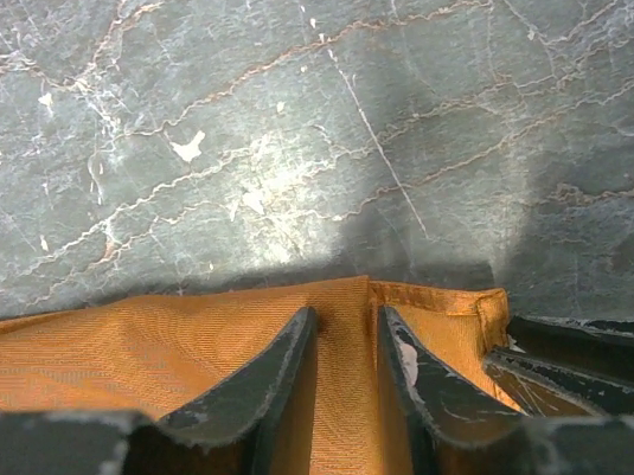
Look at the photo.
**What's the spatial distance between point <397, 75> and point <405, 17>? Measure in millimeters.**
Looks like 15 mm.

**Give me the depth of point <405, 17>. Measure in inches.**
Approximately 5.4 in.

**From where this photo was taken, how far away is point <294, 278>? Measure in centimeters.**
Roughly 16.7 cm from the viewpoint.

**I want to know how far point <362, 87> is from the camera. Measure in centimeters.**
Looks like 14.5 cm.

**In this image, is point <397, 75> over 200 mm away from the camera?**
No.

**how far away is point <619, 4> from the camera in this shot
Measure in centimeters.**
Close to 12.8 cm.

